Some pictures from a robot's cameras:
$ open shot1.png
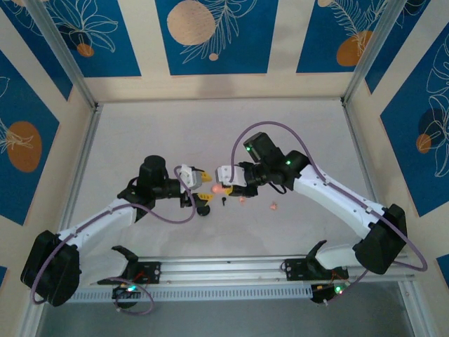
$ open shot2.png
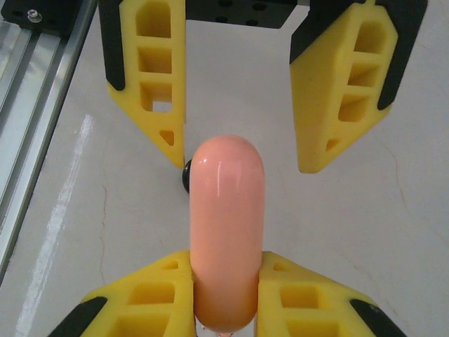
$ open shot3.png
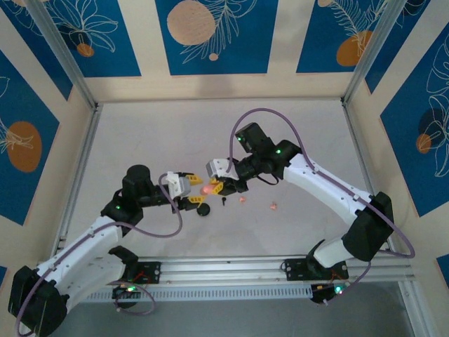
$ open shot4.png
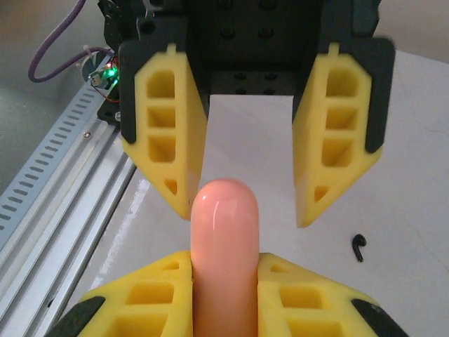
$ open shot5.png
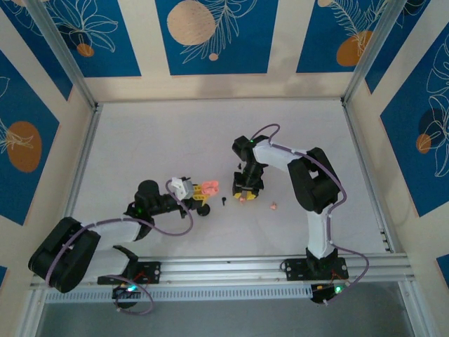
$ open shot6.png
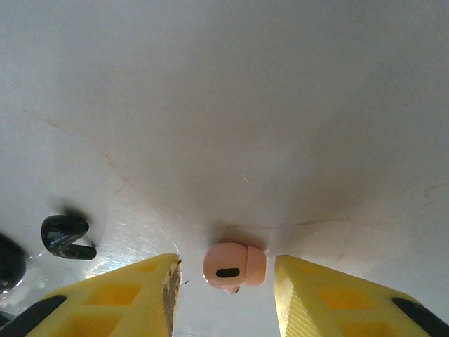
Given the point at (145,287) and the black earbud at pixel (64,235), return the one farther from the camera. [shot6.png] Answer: the black earbud at pixel (64,235)
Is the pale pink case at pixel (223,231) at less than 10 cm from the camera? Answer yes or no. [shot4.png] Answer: yes
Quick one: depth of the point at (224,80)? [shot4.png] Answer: about 14.0 cm
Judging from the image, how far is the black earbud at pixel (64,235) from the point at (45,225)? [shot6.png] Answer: about 0.8 cm
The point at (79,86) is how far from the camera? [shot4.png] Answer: about 41.8 cm
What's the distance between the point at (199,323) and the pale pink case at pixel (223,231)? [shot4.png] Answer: about 2.5 cm
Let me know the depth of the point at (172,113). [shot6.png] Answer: about 6.5 cm
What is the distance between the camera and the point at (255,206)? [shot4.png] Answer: about 8.2 cm
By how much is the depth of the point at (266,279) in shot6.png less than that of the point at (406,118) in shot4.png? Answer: 33.0 cm
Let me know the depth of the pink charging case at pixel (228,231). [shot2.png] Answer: about 6.9 cm
